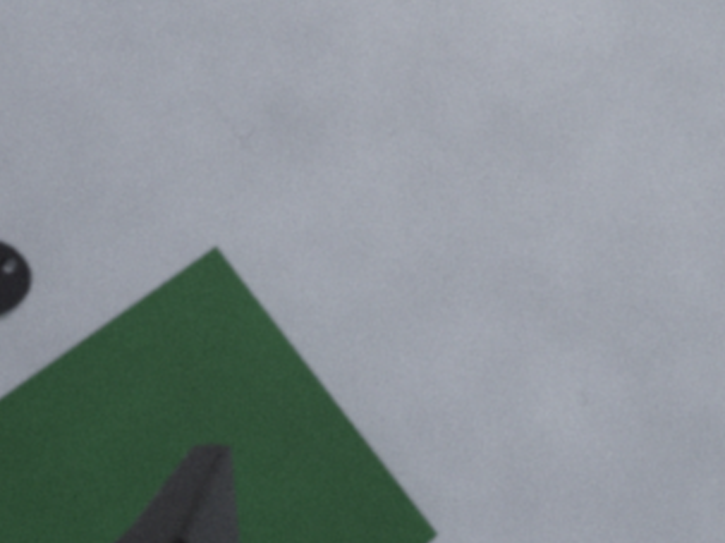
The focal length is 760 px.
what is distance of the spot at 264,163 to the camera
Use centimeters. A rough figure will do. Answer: 22 centimeters
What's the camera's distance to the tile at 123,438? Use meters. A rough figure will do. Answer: 0.20 meters
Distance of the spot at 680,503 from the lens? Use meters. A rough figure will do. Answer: 0.22 meters
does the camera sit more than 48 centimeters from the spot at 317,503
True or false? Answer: false
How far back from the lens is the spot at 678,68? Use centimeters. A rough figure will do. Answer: 24 centimeters
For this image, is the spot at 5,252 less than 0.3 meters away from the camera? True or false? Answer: true
